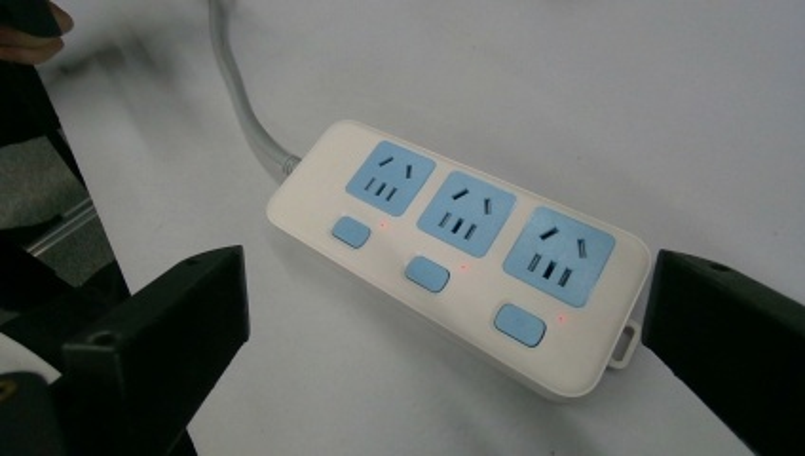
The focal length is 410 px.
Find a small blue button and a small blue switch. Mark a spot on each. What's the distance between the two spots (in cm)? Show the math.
Small blue button: pixel (426, 272), depth ≈ 17.3 cm
Small blue switch: pixel (350, 230), depth ≈ 19.1 cm
Gap across the image ≈ 3.8 cm
Depth gap = 19.1 - 17.3 = 1.8 cm
Straight-line distance = √(gap across the image² + depth gap²) = √(3.8² + 1.8²) = 4.2 cm
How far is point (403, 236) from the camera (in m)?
0.183
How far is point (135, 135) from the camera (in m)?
0.302
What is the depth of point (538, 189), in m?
0.211
